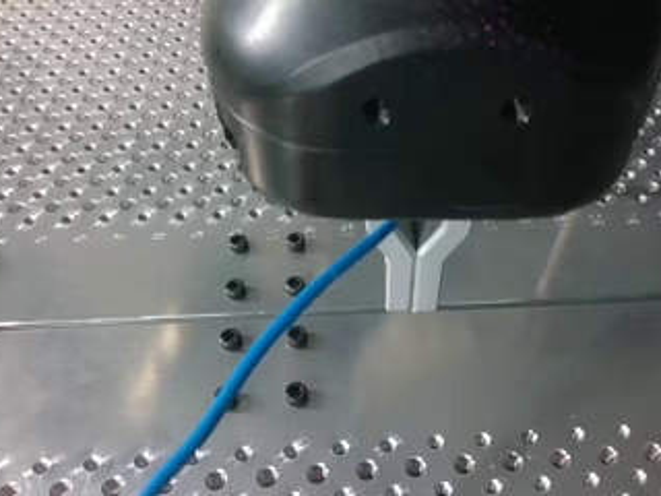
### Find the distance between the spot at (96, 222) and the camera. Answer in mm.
Approx. 348 mm

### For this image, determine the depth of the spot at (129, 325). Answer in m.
Approx. 0.303 m

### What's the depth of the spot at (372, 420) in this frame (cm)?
Approx. 26.7 cm

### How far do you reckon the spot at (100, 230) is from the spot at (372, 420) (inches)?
Approx. 7.1 in

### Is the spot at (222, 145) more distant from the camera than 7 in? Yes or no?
Yes

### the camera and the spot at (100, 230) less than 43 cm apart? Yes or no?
Yes

